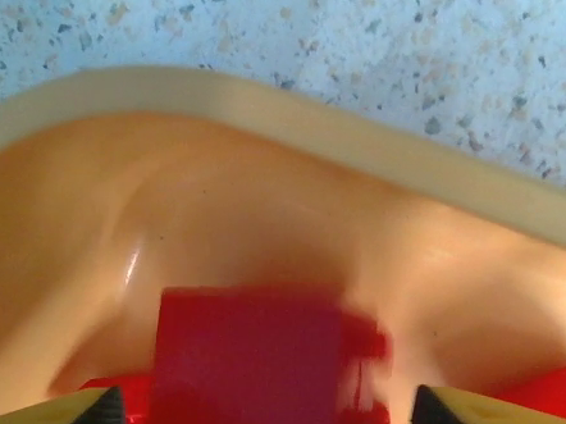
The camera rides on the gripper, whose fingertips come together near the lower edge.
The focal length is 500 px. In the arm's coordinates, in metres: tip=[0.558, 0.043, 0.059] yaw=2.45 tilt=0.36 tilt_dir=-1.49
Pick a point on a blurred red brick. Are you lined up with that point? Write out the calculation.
Blurred red brick: pixel (251, 370)
Going straight down, the gripper lands at: (282, 383)
Offset right in the image ≈ -0.006 m
Offset up in the image ≈ 0.001 m
Image right, in the arm's axes = (cos(yaw), sin(yaw)) = (cos(2.45), sin(2.45)) = (-0.770, 0.638)
Image up, in the arm's axes = (-sin(yaw), cos(yaw)) = (-0.638, -0.770)
Move = offset right × image right + offset up × image up = -0.006 × (-0.770, 0.638) + 0.001 × (-0.638, -0.770) = (0.004, -0.005) m
New position = tip + move = (0.558, 0.043) + (0.004, -0.005) = (0.562, 0.038) m
Length of the move = √(0.004² + (-0.005)²) = 0.006 m
Lined up (within 0.02 m)? 0.006 < 0.02, so yes
